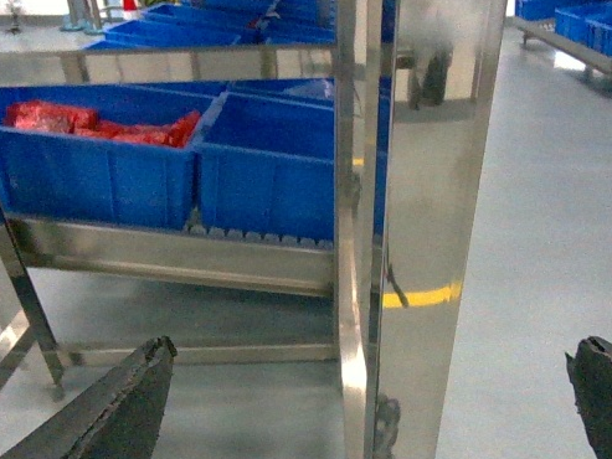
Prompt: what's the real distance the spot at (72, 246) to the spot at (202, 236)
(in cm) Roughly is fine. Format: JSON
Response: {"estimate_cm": 24}

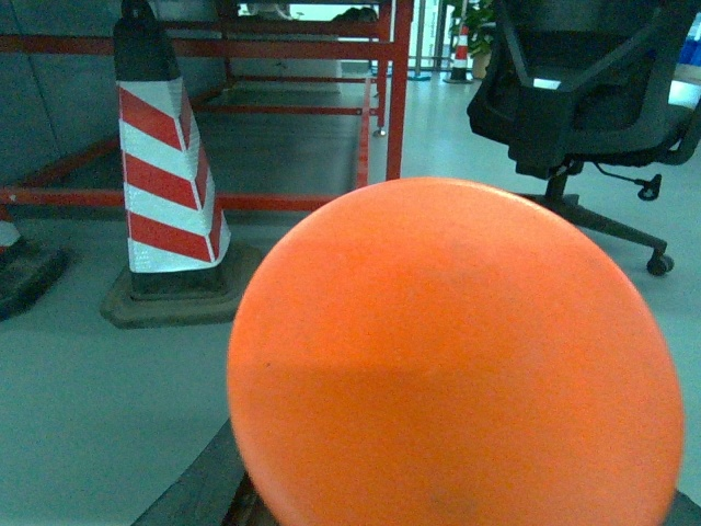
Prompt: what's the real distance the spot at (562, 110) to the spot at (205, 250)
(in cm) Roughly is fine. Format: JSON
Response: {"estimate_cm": 85}

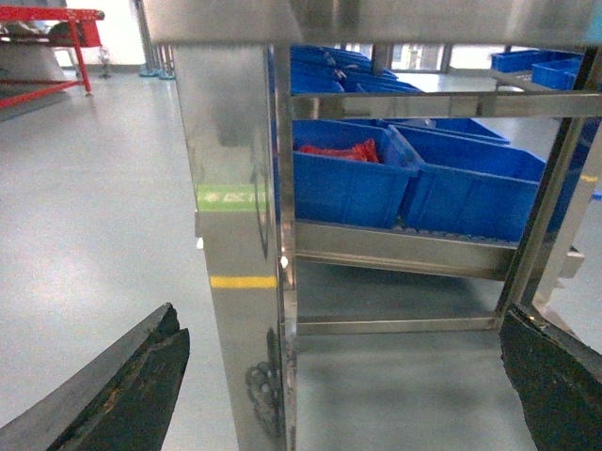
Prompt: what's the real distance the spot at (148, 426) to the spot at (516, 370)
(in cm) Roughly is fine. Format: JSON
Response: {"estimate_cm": 9}

